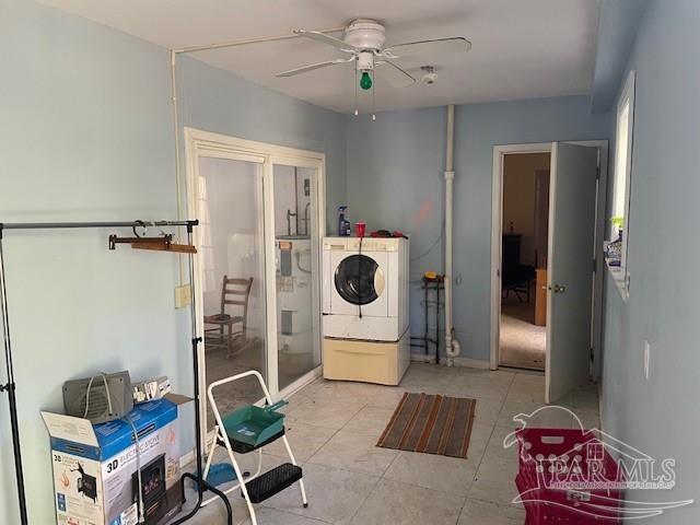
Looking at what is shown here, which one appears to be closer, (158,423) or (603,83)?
(158,423)

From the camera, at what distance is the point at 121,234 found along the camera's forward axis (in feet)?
8.86

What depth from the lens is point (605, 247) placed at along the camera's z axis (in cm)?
376

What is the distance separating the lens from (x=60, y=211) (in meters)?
2.37

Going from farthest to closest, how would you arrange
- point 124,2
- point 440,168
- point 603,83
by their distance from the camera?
1. point 440,168
2. point 603,83
3. point 124,2

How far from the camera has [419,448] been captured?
3.45 metres

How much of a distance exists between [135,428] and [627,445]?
7.03 ft

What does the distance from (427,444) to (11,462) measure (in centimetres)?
238

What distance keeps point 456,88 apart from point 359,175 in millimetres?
1530

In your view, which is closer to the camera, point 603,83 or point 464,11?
point 464,11

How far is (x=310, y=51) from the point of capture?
3111 mm

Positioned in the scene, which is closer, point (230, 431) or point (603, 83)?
point (230, 431)

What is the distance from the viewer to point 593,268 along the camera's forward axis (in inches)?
181

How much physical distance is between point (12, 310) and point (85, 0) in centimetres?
136

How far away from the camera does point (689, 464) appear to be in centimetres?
118

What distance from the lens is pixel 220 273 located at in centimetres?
361

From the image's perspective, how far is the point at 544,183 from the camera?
8172 millimetres

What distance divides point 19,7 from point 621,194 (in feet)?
11.6

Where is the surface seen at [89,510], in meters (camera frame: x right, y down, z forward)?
(-1.13, 1.07, 2.26)

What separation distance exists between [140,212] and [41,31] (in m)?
0.94

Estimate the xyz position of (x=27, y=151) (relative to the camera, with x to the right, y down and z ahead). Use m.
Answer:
(-1.37, -0.47, 2.21)

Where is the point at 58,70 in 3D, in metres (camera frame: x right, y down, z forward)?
(-1.31, -0.86, 2.35)

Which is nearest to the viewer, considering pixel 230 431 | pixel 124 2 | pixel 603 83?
pixel 124 2
